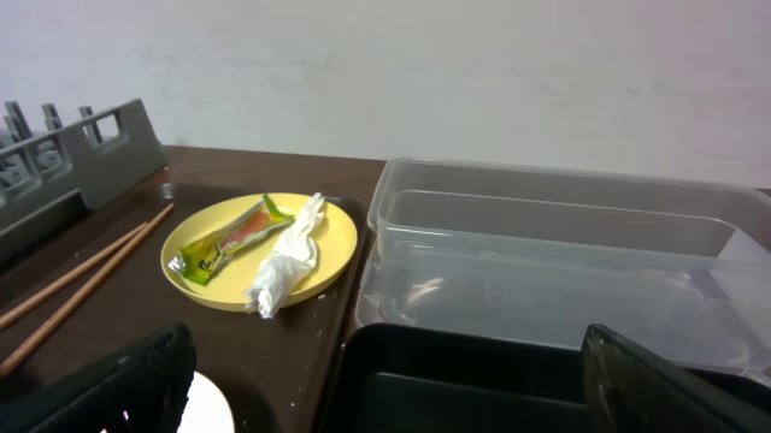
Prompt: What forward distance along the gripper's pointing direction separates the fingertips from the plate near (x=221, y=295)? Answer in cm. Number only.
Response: 20.7

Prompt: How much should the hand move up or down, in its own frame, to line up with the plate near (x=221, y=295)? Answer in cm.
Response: down by 13.4

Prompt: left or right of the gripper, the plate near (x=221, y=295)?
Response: left

